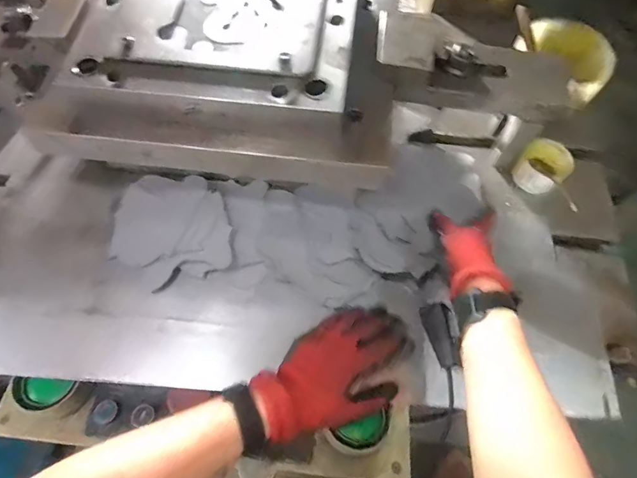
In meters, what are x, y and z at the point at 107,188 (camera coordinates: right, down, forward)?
(-0.325, -0.078, 0.641)

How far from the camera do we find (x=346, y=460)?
54.6 cm

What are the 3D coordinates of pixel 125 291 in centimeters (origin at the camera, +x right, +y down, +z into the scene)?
(-25.7, 7.0, 55.7)

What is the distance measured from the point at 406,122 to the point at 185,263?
40.2 cm

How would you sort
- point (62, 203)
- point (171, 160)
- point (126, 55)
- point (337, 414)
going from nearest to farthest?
point (337, 414) → point (126, 55) → point (171, 160) → point (62, 203)

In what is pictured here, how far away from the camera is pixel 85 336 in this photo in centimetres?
55.0

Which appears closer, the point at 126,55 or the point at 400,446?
the point at 126,55

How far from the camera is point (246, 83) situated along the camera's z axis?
476 millimetres

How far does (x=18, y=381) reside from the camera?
1.792 ft

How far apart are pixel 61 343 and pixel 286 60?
0.465 metres

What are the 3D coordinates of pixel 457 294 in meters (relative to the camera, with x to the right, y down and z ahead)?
(0.142, 0.056, 0.429)

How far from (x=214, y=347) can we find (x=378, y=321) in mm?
224

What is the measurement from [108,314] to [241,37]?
1.282 ft

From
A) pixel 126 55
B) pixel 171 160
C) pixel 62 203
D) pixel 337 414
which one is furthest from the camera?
pixel 62 203

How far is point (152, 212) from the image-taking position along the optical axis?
0.590 meters

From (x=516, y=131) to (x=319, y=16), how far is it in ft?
1.036

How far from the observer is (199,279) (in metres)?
0.561

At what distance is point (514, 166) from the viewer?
0.630 meters

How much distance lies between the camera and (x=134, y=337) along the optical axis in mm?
542

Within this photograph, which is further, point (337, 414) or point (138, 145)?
point (138, 145)

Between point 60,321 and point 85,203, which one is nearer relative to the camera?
point 60,321

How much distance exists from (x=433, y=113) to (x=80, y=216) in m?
0.570

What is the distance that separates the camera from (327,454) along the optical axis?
550 millimetres
